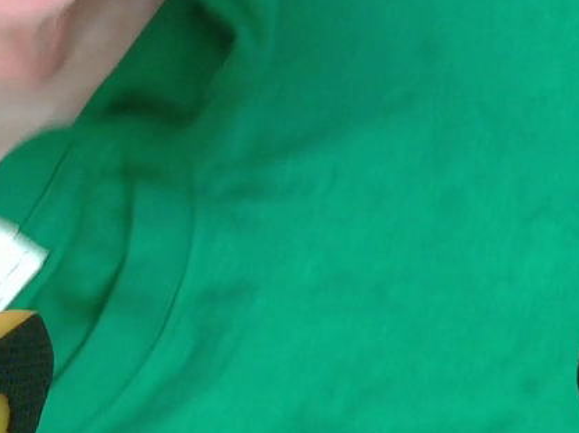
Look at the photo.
**Question:** If horizontal pixel positions are counted from the image's right edge, is the ribbed collar at (153, 279)'s value larger or smaller than the gripper's?
**Answer:** larger

**Question:** Sliding the ribbed collar at (153, 279) straight sideways out of the frame, which way is the longer trip, right or left?
**Answer:** right

**Question:** Which half of the photo should I crop off to remove the part of the green t-shirt at (431, 153), left or right?
**Answer:** right

